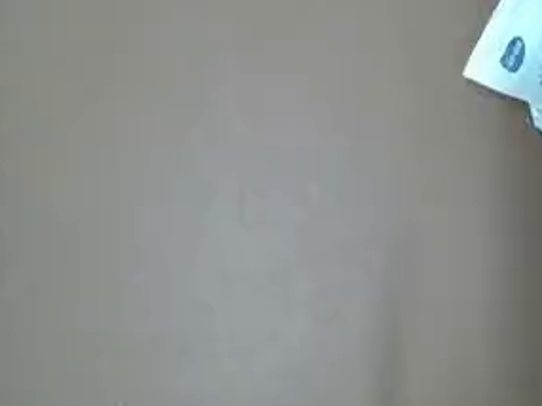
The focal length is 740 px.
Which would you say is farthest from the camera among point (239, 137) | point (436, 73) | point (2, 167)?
point (2, 167)

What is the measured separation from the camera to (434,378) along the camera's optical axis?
598 millimetres

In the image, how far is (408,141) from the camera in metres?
0.572

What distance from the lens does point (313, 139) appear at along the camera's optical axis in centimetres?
58.6

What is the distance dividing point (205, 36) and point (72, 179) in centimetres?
15.9

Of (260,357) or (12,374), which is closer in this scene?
(260,357)

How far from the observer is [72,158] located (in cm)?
62.5

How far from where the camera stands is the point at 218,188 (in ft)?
1.989

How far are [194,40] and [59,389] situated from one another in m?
0.316

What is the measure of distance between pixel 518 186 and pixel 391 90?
12.6cm

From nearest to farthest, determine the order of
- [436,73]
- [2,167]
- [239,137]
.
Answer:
[436,73], [239,137], [2,167]

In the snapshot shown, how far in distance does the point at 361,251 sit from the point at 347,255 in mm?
11

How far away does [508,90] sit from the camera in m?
0.543

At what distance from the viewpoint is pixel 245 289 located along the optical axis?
0.616 m

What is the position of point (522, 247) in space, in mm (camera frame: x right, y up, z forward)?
(201, -36, 567)

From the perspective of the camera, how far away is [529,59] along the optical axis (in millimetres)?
531

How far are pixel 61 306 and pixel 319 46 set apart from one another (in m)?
0.304

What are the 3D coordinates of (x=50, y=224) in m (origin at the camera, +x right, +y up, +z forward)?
(-0.177, -0.017, 0.638)

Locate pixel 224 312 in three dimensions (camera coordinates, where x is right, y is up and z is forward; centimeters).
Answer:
(-3.6, -8.9, 62.2)

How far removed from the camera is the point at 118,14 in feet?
1.967

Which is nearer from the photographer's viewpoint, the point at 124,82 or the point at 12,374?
the point at 124,82

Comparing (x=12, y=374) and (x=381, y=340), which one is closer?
(x=381, y=340)

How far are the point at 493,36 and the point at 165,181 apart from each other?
284 mm
